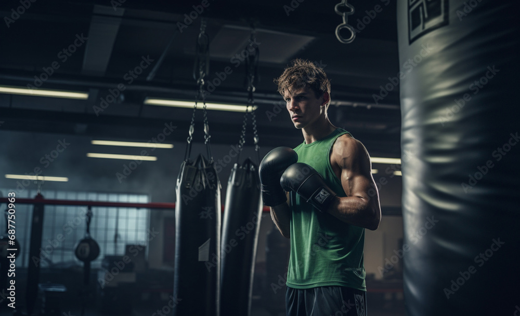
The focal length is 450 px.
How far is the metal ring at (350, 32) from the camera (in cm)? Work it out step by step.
Edges: (335, 33), (355, 33)
Physical span ≈ 9.8 cm
Apparent span = 355 − 335 = 20 px
Depth = focal length × physical span / apparent span = 450 × 9.8 / 20 = 220.5 cm
